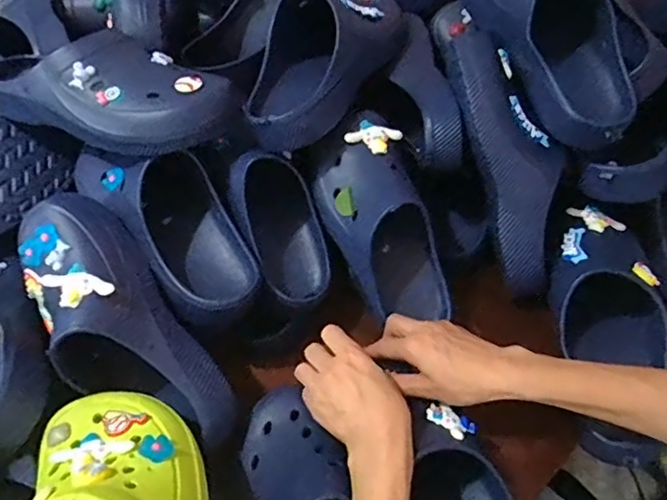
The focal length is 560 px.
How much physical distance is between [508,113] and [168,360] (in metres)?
0.406

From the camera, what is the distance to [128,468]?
41.8cm

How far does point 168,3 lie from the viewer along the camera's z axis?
795mm

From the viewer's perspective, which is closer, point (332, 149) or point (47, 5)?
point (332, 149)

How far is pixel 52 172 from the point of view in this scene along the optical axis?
65.5cm

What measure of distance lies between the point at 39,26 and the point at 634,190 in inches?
28.93

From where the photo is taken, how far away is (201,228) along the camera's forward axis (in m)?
0.602

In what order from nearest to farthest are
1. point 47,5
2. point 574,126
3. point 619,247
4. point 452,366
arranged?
1. point 452,366
2. point 574,126
3. point 619,247
4. point 47,5

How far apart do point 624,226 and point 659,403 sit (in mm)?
249

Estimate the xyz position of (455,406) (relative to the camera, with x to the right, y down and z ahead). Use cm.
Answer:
(11.0, 14.1, 50.2)

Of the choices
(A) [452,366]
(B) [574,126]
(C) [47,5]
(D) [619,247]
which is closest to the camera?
(A) [452,366]

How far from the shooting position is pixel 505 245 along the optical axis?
60.0cm

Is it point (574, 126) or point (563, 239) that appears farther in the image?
point (563, 239)

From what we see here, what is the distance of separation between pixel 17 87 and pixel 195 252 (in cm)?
24.7

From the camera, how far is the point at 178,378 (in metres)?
0.505

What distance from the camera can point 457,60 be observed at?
1.826ft

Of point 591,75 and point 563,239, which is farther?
point 563,239

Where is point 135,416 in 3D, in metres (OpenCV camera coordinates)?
(-0.160, 0.134, 0.470)

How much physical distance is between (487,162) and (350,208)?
0.151 metres

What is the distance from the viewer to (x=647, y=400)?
42.9cm

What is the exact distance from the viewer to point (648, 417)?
0.430 meters

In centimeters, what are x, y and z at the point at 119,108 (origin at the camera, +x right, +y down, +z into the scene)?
(-20.7, -13.8, 54.7)
